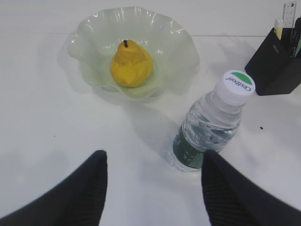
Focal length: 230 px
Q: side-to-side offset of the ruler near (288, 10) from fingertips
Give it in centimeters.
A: 22.4 centimeters right.
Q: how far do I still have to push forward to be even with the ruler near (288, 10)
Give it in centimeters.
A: Approximately 32.2 centimeters.
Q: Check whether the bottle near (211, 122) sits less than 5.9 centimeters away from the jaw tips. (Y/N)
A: N.
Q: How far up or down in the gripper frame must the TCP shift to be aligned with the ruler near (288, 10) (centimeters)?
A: 8.3 centimeters up.
